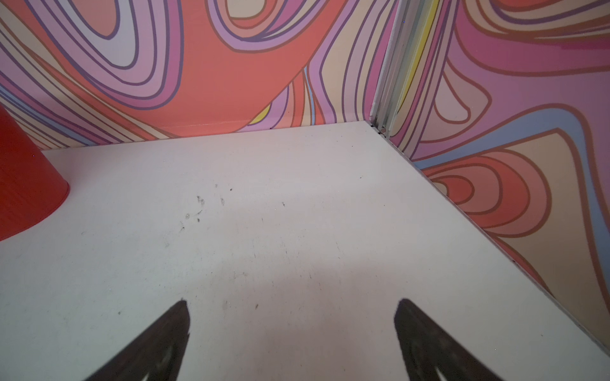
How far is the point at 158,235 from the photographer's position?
8.87 inches

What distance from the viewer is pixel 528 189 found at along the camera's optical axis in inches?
9.02

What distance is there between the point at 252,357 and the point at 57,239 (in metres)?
0.232

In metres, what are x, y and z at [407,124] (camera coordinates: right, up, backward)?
(0.208, 0.112, -0.393)

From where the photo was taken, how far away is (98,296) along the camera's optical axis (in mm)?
180

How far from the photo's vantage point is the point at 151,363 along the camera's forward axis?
0.070 metres

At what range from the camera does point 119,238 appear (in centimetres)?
22.1

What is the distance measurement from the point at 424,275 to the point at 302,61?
13.88 inches

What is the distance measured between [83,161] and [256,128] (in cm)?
27.3

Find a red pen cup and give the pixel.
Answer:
[22,185]

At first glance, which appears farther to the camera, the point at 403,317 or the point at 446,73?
the point at 446,73

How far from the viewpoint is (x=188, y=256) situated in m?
0.208

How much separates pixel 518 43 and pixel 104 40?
52.0 centimetres

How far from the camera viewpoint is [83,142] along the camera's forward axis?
1.227 ft

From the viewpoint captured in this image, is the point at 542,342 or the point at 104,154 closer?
the point at 542,342

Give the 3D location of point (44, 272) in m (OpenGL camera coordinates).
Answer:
(-0.226, -0.070, -0.193)

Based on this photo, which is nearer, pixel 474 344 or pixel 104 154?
pixel 474 344

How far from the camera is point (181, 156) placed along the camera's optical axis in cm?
33.1
